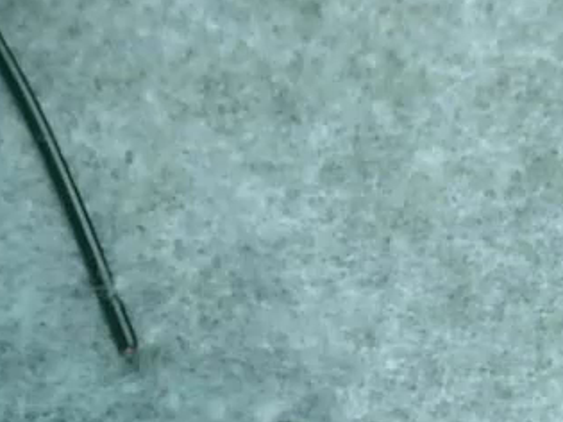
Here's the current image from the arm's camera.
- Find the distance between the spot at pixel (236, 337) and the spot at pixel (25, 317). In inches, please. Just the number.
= 1.4
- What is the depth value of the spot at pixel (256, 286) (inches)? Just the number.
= 5.5
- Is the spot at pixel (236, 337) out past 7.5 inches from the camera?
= no
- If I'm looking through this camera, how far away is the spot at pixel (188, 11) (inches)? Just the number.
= 5.8
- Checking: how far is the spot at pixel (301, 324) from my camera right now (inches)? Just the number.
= 5.4
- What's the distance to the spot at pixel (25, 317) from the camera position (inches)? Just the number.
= 5.5
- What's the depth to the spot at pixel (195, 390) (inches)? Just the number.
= 5.3
